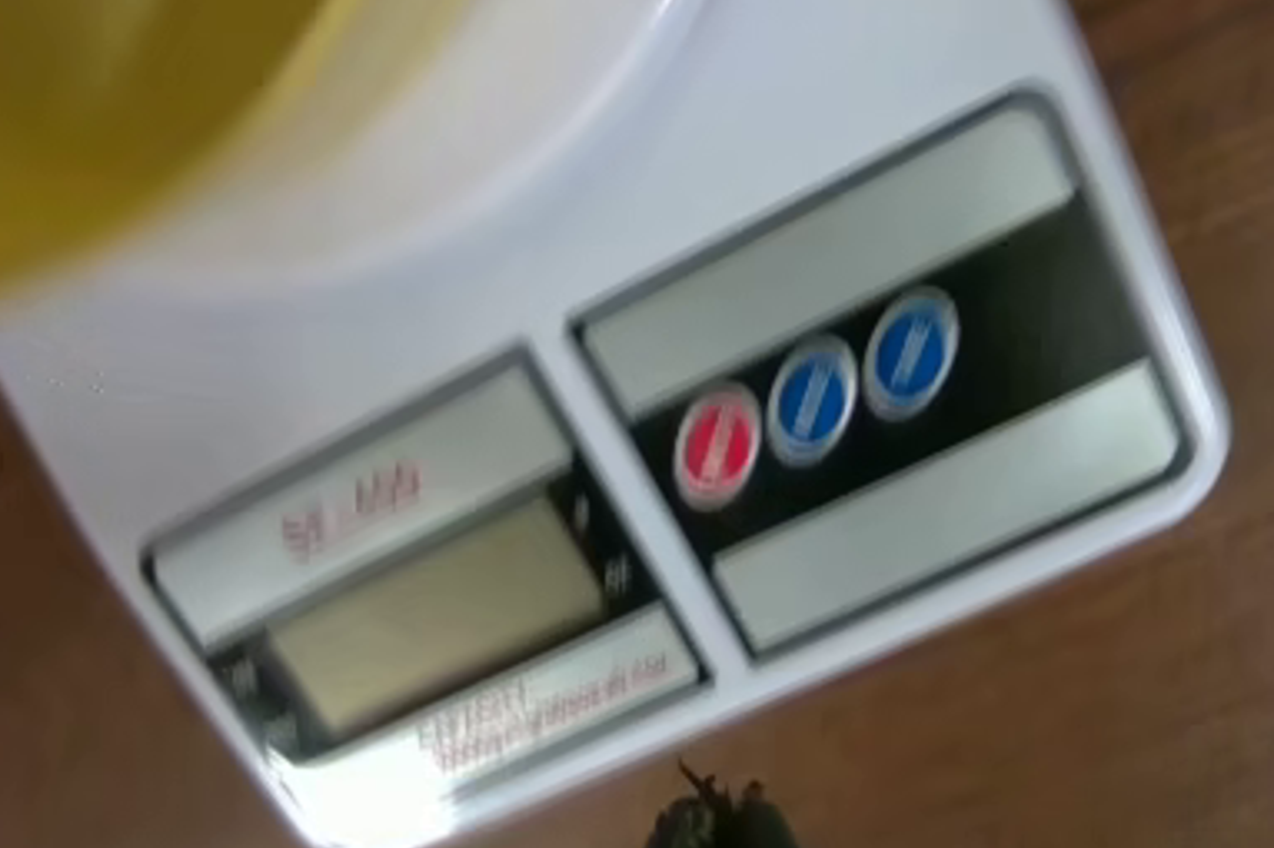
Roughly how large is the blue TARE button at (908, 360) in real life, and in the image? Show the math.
Real size ≈ 1.8 cm
Edge pixels: (886, 416), (937, 289)
Size in the image = sqrt((937 - 886)^2 + (416 - 289)^2) = 137 px
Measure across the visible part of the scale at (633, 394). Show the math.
Real size ≈ 15.3 cm
Edge pixels: (92, 545), (1096, 86)
Size in the image = sqrt((1096 - 92)^2 + (545 - 86)^2) = 1104 px
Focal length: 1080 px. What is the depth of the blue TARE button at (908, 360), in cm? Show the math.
Depth = focal length * real size / size in the image = 1080 * 1.8 / 137 = 14.2 cm
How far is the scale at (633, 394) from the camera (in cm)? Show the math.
Depth = focal length * real size / size in the image = 1080 * 15.3 / 1104 = 15.0 cm
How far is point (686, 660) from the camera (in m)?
0.158
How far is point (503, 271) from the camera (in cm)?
14.3
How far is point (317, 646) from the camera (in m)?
0.160
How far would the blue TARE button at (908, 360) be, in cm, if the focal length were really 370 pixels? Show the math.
Depth = focal length * real size / size in the image = 370 * 1.8 / 137 = 4.9 cm
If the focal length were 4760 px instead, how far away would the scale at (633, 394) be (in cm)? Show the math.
Depth = focal length * real size / size in the image = 4760 * 15.3 / 1104 = 66.0 cm
